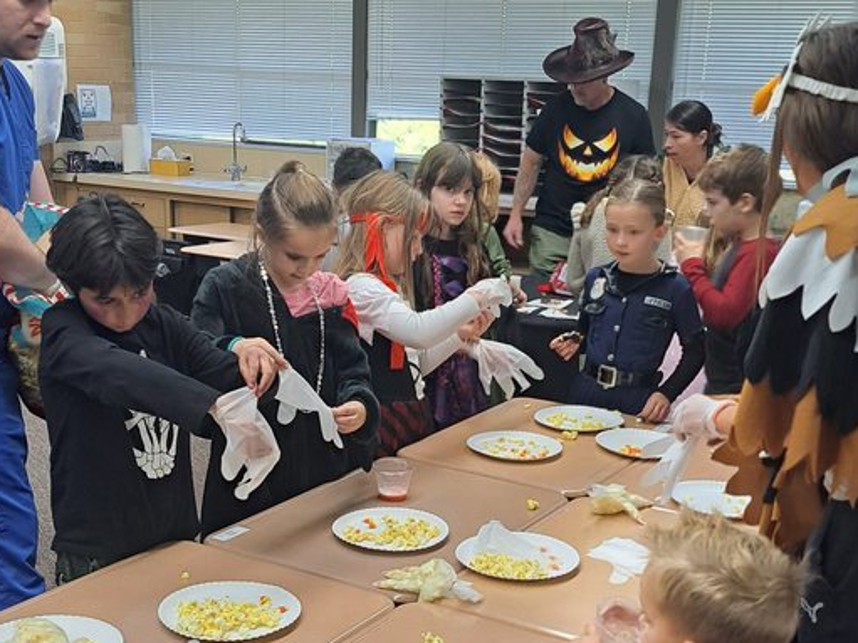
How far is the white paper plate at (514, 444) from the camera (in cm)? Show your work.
Endpoints: (466, 446), (563, 446)
Physical size ≈ 23.3 cm
Size in pixels = 563 − 466 = 97 px
Focal length ≈ 1190 px
Depth = focal length × physical size ÷ size in pixels = 1190 × 23.3 ÷ 97 = 285.8 cm
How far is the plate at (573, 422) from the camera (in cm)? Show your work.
Endpoints: (533, 419), (623, 419)
Physical size ≈ 22.5 cm
Size in pixels = 623 − 533 = 90 px
Depth = focal length × physical size ÷ size in pixels = 1190 × 22.5 ÷ 90 = 297.5 cm
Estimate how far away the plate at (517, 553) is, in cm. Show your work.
Endpoints: (460, 542), (576, 572)
Physical size ≈ 21.3 cm
Size in pixels = √((576 − 460)² + (572 − 542)²) = 120 px
Depth = focal length × physical size ÷ size in pixels = 1190 × 21.3 ÷ 120 = 211.2 cm
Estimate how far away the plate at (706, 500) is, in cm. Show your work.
Endpoints: (672, 490), (748, 505)
Physical size ≈ 15.7 cm
Size in pixels = √((748 − 672)² + (505 − 490)²) = 77 px
Depth = focal length × physical size ÷ size in pixels = 1190 × 15.7 ÷ 77 = 242.6 cm
